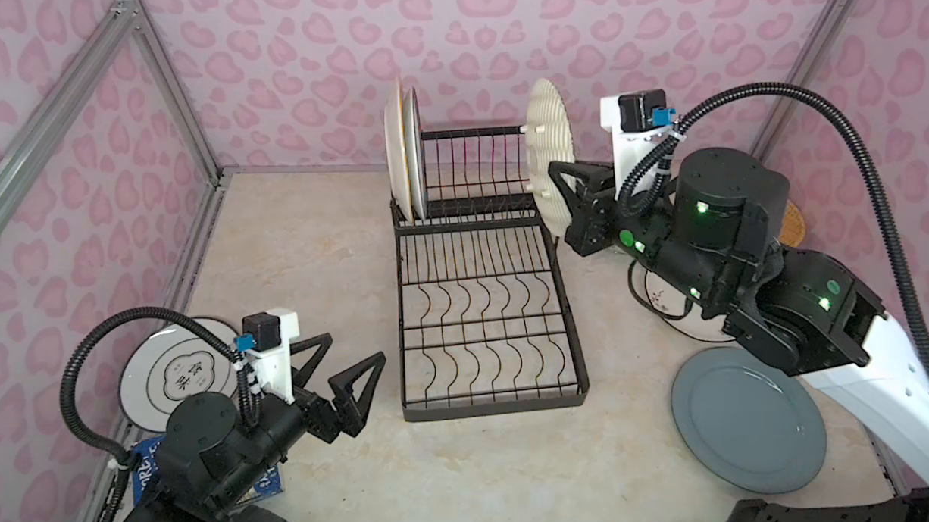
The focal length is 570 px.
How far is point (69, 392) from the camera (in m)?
0.439
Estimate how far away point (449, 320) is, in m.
0.972
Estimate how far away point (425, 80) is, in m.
1.101
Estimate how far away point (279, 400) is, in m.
0.577
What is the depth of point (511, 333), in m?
0.956
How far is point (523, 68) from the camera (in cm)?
108.4
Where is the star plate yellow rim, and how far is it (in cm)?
(395, 122), 72.5 cm
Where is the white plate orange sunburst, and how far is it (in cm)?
(419, 182), 92.4 cm
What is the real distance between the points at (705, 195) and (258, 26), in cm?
87.3
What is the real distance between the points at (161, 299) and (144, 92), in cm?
38.6
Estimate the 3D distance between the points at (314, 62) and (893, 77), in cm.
96.9
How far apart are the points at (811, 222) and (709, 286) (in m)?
0.817
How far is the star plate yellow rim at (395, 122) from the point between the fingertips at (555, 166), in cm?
23.9
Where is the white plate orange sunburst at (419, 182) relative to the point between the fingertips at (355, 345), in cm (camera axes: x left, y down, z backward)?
-5.9, -20.6, -26.0
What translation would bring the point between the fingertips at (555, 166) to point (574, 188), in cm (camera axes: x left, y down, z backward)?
-1.7, 2.3, 1.3
